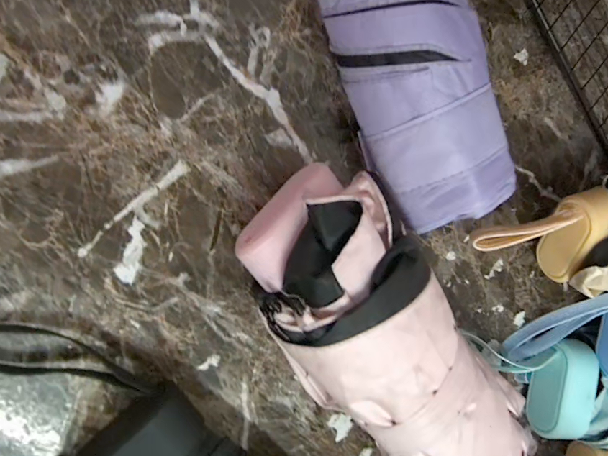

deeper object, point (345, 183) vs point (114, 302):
point (345, 183)
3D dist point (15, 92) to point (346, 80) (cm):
13.5
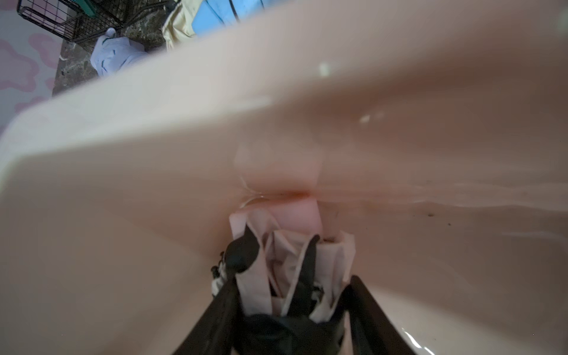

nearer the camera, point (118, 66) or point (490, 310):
point (490, 310)
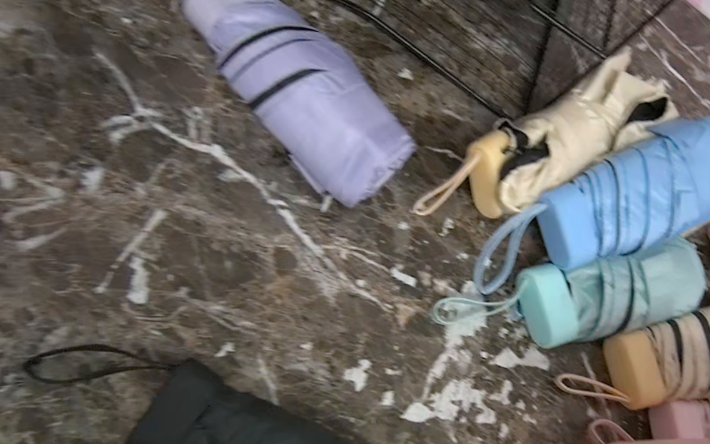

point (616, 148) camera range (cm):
33.9
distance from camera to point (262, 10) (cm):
32.3
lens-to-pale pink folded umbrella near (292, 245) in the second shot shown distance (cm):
8.7
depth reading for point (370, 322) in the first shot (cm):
19.0
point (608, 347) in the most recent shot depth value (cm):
33.8
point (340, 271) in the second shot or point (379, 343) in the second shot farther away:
point (340, 271) in the second shot
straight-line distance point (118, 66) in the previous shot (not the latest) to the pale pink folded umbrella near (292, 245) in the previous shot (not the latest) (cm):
29.0
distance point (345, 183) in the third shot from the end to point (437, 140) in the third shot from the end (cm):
5.1
